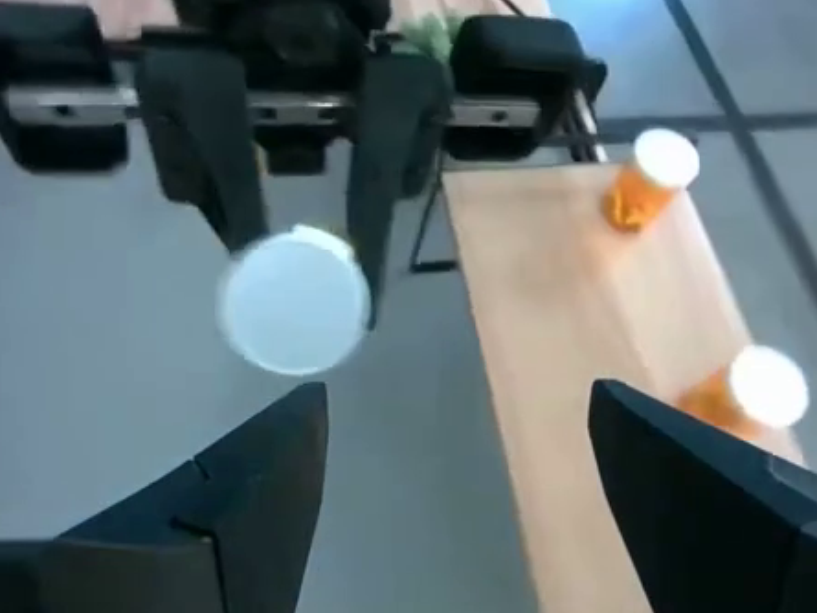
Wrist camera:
<question>Which way and how far, horizontally and vertically, to line the fingers up with the white cap at (292, 289)?
a: 3.2 cm to the right and 2.3 cm up
b: 3.2 cm to the left and 2.3 cm up
c: 3.2 cm to the right and 2.3 cm down
d: 3.2 cm to the left and 2.3 cm down</question>
<answer>b</answer>
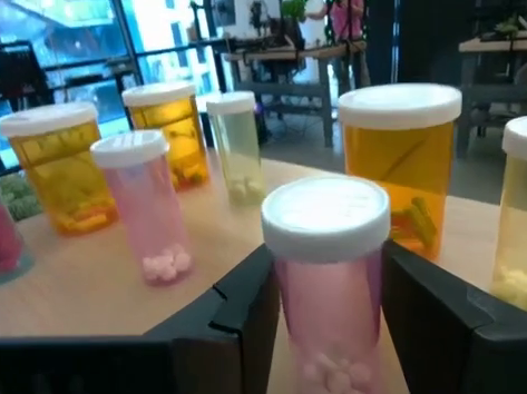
<question>Which way and how far, horizontally and vertically, to line the fingers up with the smaller pink bottle at (129, 154)?
a: 7.1 cm to the right and 2.6 cm down
b: 7.1 cm to the left and 2.6 cm down
c: 7.1 cm to the right and 2.6 cm up
d: 7.1 cm to the left and 2.6 cm up</question>
<answer>d</answer>
